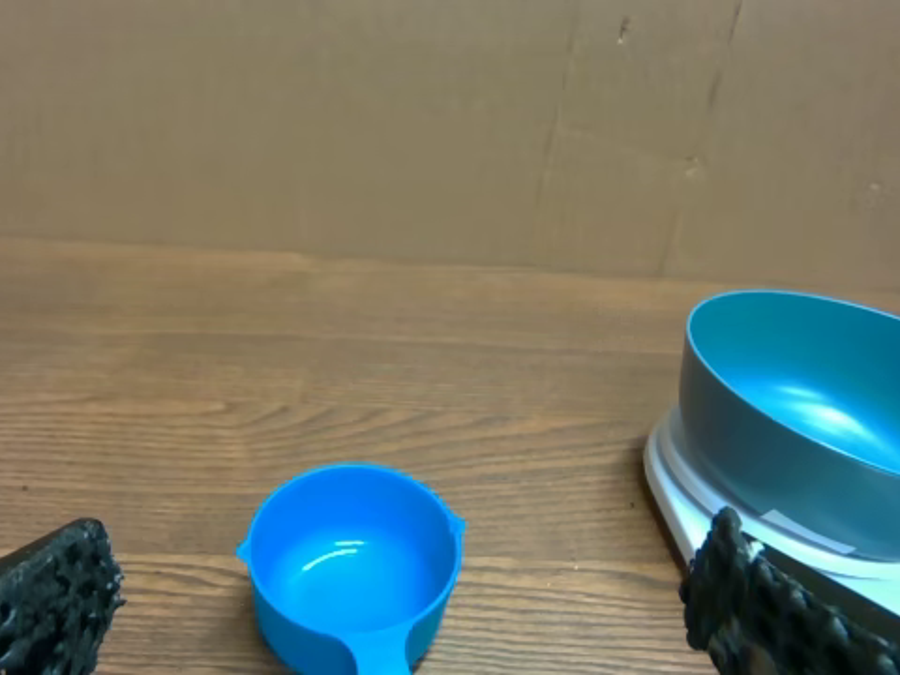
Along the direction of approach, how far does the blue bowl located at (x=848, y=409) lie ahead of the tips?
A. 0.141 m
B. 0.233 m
B.
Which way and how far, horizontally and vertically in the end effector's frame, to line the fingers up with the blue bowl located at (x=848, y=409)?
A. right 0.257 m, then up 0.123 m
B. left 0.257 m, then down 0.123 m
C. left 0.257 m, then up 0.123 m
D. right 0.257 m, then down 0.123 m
D.
